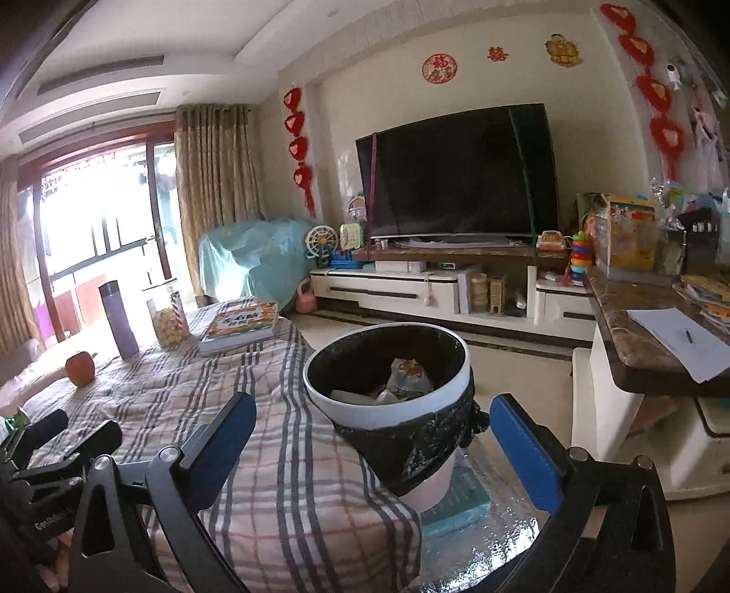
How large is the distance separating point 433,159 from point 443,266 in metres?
0.62

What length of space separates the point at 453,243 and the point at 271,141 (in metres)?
2.25

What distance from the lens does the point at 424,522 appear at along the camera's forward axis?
0.33 m

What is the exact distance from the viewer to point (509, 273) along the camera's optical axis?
1.41m

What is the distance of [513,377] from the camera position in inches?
40.55

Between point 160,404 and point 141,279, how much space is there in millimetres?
3910

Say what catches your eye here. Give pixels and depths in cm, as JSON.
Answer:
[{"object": "lined bin", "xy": [388, 415], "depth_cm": 24.7}]

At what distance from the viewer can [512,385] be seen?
3.227 feet

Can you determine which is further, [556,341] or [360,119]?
[360,119]

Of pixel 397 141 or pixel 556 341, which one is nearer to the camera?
pixel 556 341

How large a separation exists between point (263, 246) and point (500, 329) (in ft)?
5.83

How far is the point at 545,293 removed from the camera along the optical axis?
1.09 meters

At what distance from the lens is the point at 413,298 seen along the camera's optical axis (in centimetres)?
158.1

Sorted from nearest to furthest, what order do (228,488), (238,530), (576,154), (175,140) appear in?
1. (238,530)
2. (228,488)
3. (576,154)
4. (175,140)

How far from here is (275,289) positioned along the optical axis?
1.93 m

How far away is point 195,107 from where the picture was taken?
1811 millimetres

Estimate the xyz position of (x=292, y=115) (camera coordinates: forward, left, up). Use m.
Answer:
(1.920, 0.677, 1.713)

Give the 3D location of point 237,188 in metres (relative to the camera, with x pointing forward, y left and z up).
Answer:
(2.475, 1.384, 1.294)
